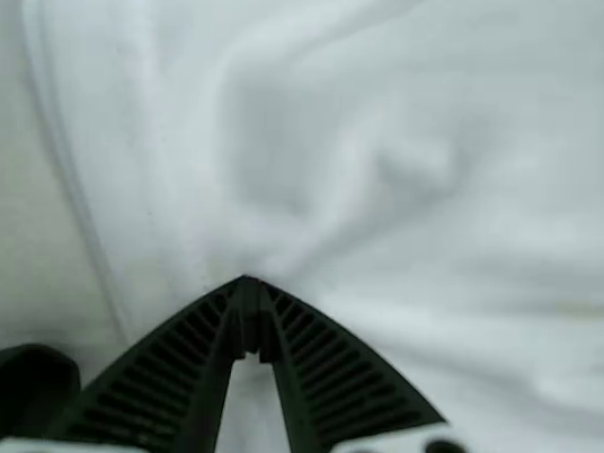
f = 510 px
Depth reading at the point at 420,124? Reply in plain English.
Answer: I'd estimate 118mm.
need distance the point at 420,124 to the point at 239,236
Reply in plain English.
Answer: Approximately 56mm.
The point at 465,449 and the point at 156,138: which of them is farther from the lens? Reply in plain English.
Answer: That's the point at 156,138.
